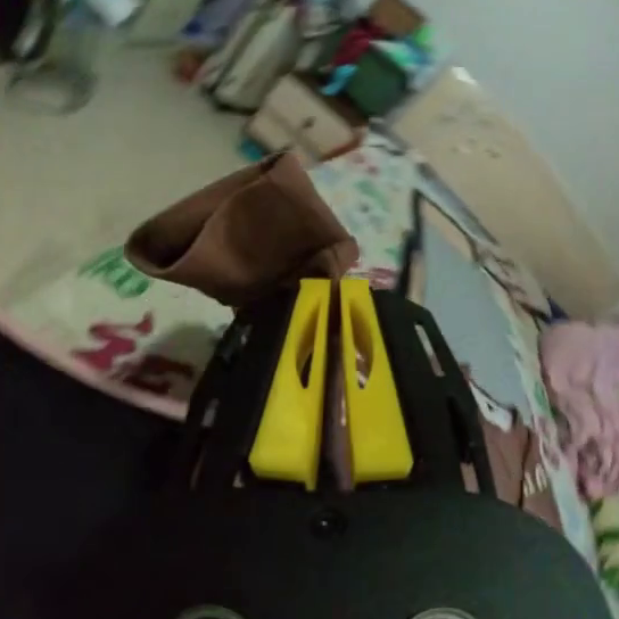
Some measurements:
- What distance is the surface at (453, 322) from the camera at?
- 99 cm
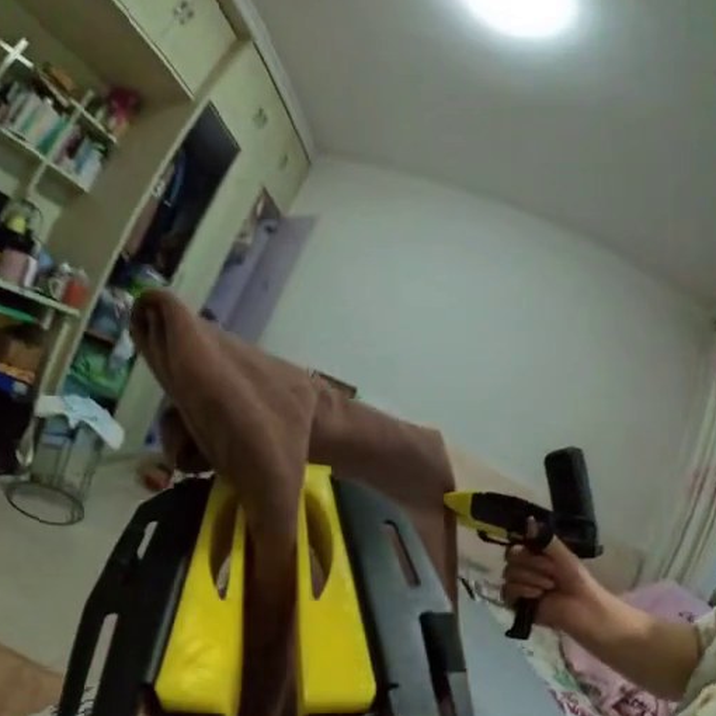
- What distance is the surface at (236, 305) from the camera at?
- 403 cm
